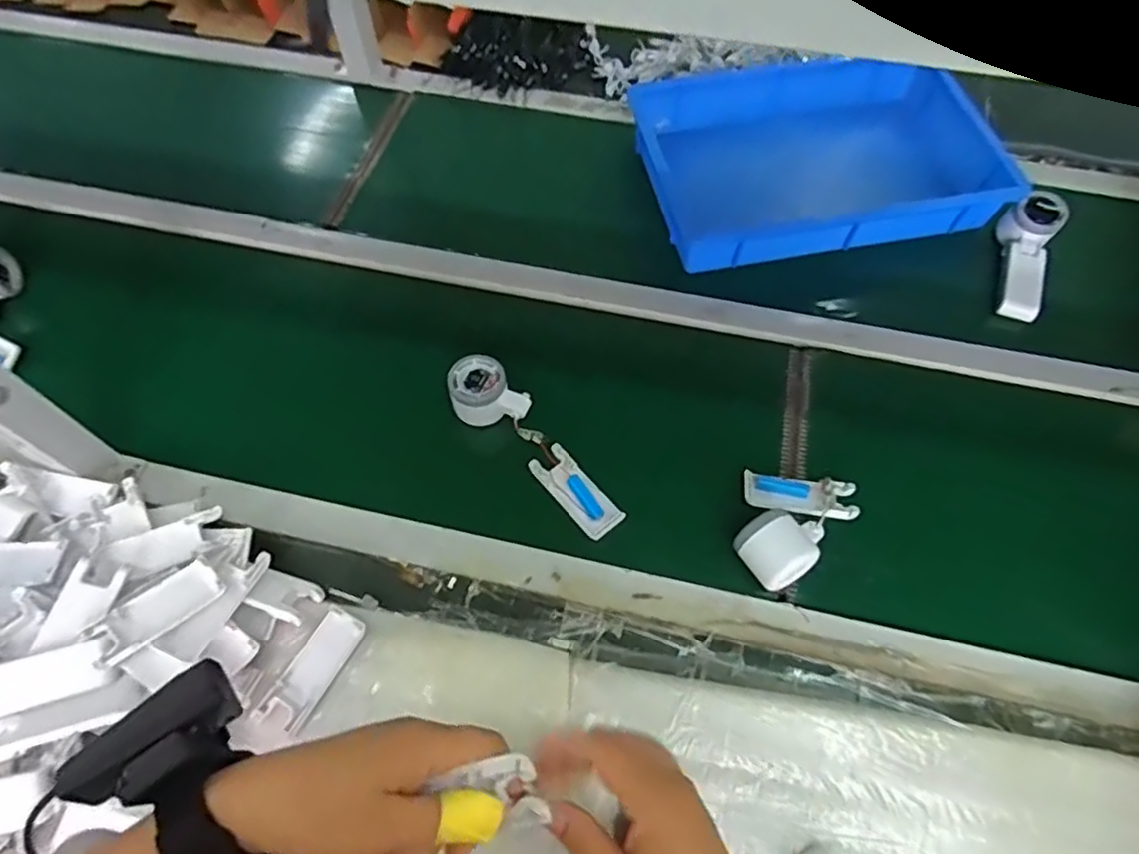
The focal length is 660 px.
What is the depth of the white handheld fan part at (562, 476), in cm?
65.3
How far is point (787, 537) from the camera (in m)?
0.585
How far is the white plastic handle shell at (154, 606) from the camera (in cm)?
53.9
